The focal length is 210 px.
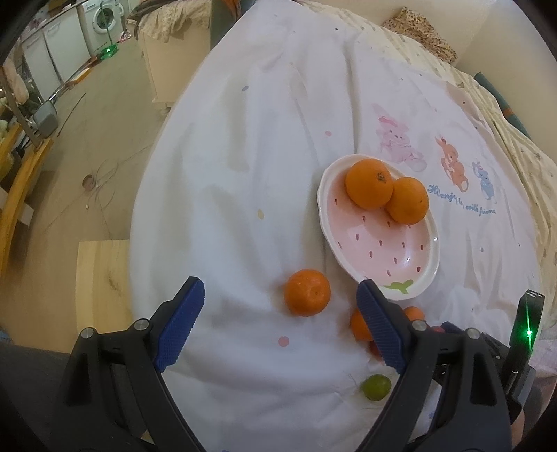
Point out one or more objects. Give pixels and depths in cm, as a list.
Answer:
- loose orange (307, 293): 17.5 cm
- bed sheet (244, 174): 21.1 cm

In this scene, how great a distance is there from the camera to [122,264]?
1.520ft

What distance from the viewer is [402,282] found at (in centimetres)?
22.1

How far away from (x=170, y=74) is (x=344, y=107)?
0.708m

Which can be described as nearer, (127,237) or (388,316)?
(388,316)

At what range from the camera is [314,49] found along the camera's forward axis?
375 mm

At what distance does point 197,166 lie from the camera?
213 mm

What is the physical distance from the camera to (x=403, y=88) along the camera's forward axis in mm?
420

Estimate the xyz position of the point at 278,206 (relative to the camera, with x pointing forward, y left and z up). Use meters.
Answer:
(0.221, 0.002, 0.017)

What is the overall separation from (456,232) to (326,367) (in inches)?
12.11

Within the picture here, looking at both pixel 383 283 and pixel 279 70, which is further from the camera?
pixel 279 70

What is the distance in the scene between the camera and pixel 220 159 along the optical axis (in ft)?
0.712

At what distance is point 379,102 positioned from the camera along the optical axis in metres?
0.363

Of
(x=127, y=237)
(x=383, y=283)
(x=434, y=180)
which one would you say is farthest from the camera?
(x=127, y=237)

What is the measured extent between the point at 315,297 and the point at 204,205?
0.431ft

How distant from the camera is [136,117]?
0.823 m

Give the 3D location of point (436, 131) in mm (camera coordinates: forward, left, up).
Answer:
(380, -378, 221)

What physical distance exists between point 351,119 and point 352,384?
0.375m
